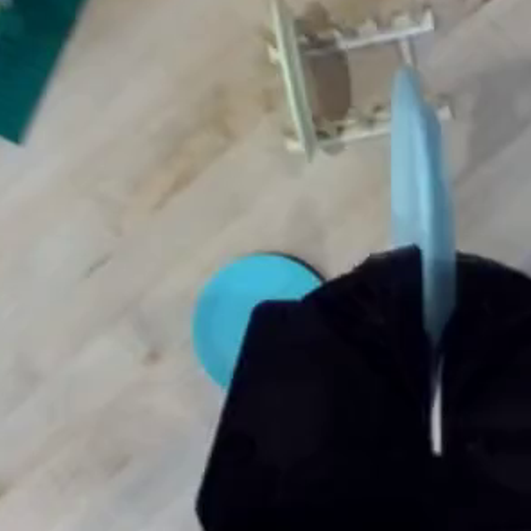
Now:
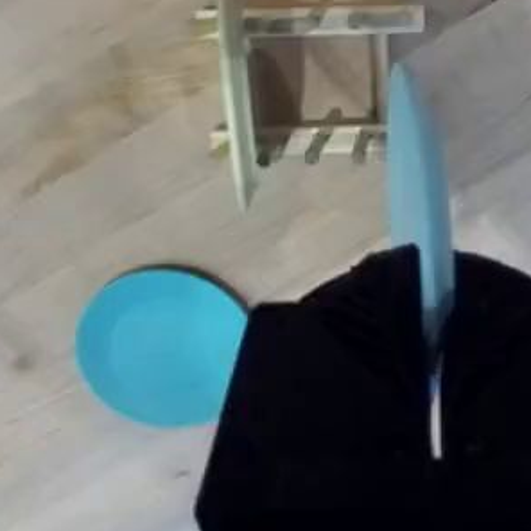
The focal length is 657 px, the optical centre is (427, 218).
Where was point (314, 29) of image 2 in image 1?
[353, 42]
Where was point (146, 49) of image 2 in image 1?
[236, 84]
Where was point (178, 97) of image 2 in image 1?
[261, 115]
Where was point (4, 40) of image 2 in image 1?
[140, 95]
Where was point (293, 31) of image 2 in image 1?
[337, 46]
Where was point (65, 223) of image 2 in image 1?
[182, 228]
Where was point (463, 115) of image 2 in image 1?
[479, 95]
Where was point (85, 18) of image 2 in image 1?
[194, 70]
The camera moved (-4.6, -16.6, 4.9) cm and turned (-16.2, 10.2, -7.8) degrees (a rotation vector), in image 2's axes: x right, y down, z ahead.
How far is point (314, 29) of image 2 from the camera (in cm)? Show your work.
In image 1: (353, 42)
Lens distortion: small
Corrected for the turn = (353, 42) rotated by (16.2, -10.2, 7.8) degrees = (255, -210)
Disparity in y = -210 − 29 = -239 px
Pixels from centre = -210 − 218 = -428 px
Depth = (focal length × move down − pixels from centre × move ahead) ÷ disparity = (657 × (-16.6) − (-428) × 4.9) ÷ (-239) = (-10906.2 − (-2097.2)) ÷ (-239) = -8809 ÷ (-239) = 36.9 cm
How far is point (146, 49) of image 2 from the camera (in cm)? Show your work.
In image 1: (236, 84)
Lens distortion: small
Corrected for the turn = (236, 84) rotated by (16.2, -10.2, 7.8) degrees = (107, -187)
Disparity in y = -187 − 49 = -236 px
Pixels from centre = -187 − 218 = -405 px
Depth = (focal length × move down − pixels from centre × move ahead) ÷ disparity = (657 × (-16.6) − (-405) × 4.9) ÷ (-236) = (-10906.2 − (-1984.5)) ÷ (-236) = -8921.7 ÷ (-236) = 37.8 cm
